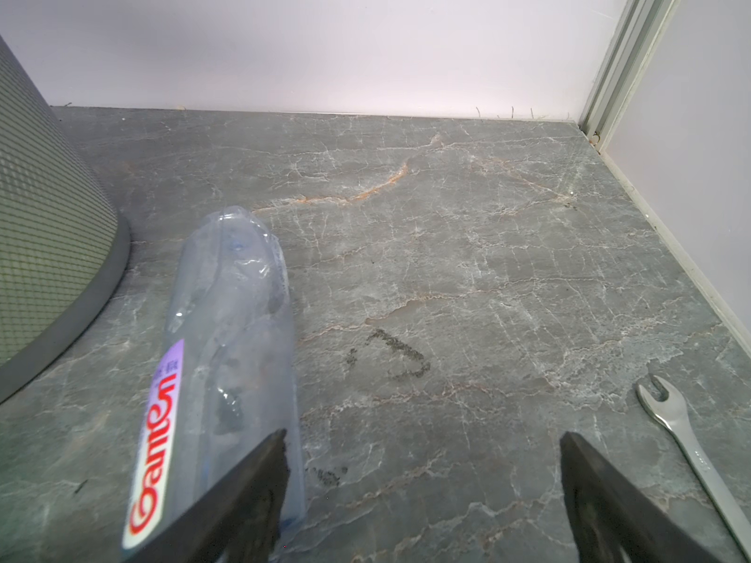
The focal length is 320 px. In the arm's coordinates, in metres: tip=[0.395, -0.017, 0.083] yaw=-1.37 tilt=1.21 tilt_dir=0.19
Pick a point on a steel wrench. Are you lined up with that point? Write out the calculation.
Steel wrench: at (684, 439)
Where the gripper would land if lowered straight down: (426, 502)
Gap right in the image ≈ 0.137 m
Gap up in the image ≈ 0.027 m
Image right, in the arm's axes = (cos(yaw), sin(yaw)) = (cos(-1.37), sin(-1.37)) = (0.199, -0.980)
Image up, in the arm's axes = (-sin(yaw), cos(yaw)) = (0.980, 0.199)
Move = gap right × image right + gap up × image up = 0.137 × (0.199, -0.980) + 0.027 × (0.980, 0.199) = (0.054, -0.129) m
Goal = tip + move = (0.395, -0.017) + (0.054, -0.129) = (0.449, -0.146) m
Distance to move = √(0.054² + (-0.129)²) = 0.140 m
Lined up (within 0.02 m)? 0.140 ≥ 0.02, so no
